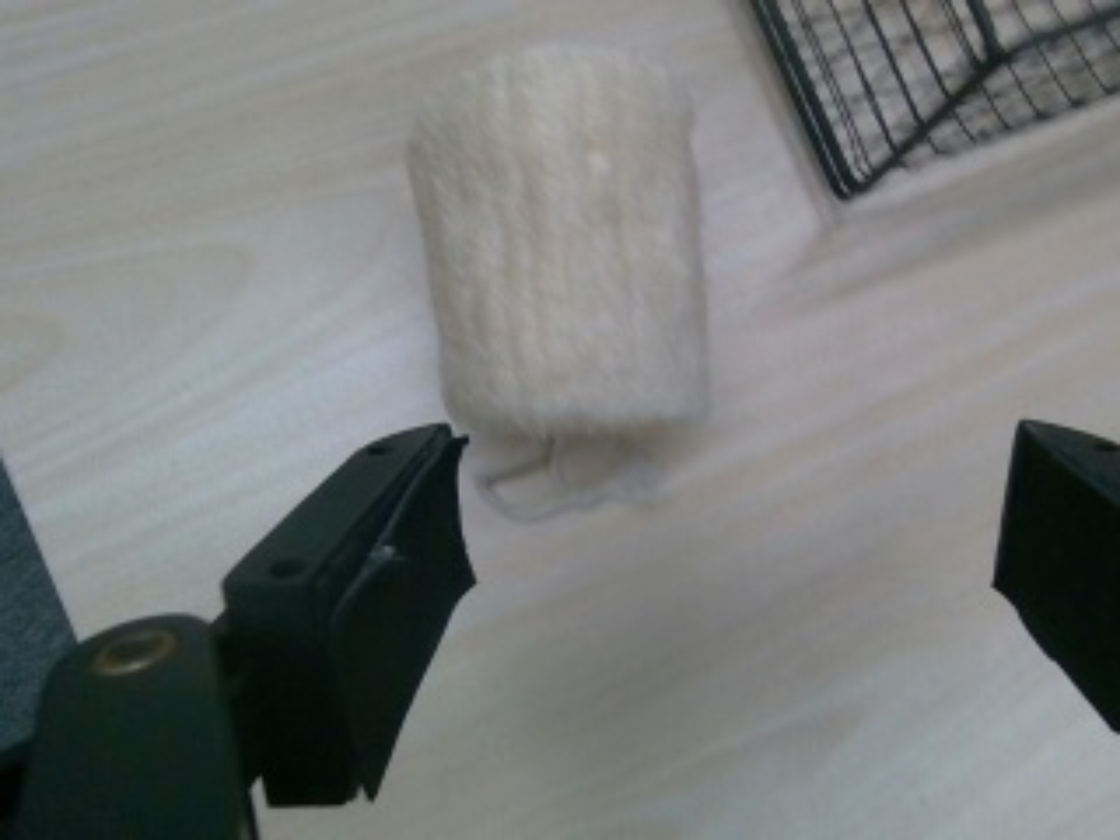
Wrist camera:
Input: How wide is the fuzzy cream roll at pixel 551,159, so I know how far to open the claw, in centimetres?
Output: 5.8 centimetres or so.
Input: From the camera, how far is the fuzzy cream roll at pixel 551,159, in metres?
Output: About 0.148 metres from the camera.
